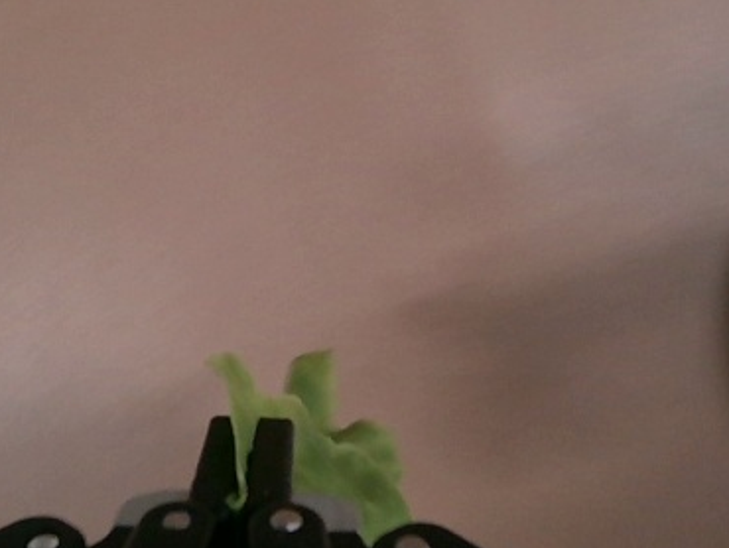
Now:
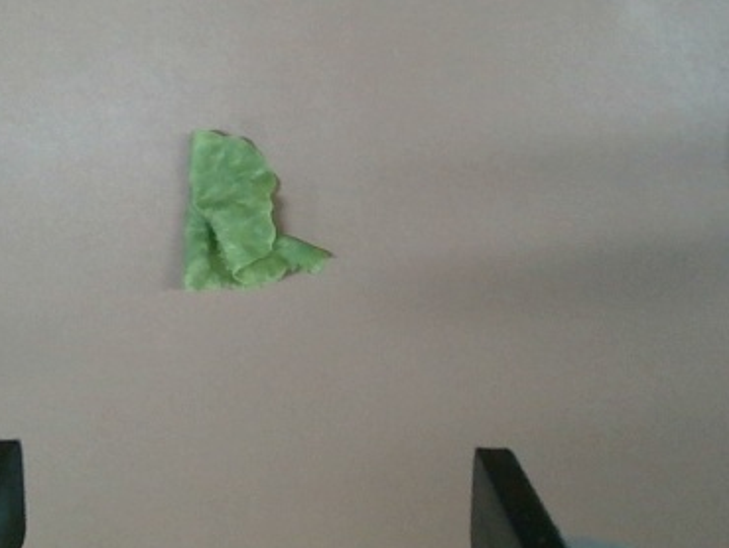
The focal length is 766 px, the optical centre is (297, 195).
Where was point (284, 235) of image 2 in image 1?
out of view
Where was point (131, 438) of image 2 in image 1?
out of view
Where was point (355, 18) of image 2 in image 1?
[83, 345]
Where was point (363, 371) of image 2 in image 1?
out of view
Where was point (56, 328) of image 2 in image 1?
out of view
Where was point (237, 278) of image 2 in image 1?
out of view
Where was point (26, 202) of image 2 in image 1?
out of view
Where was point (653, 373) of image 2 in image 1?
out of view
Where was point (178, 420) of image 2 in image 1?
out of view
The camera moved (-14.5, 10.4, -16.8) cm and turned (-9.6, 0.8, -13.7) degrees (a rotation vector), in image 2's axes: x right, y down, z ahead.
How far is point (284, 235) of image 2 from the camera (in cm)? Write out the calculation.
In image 1: out of view, so can't triangulate
Depth by eye ≈ 52.2 cm
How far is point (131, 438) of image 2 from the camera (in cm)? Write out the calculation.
In image 1: out of view, so can't triangulate
Depth by eye ≈ 53.6 cm
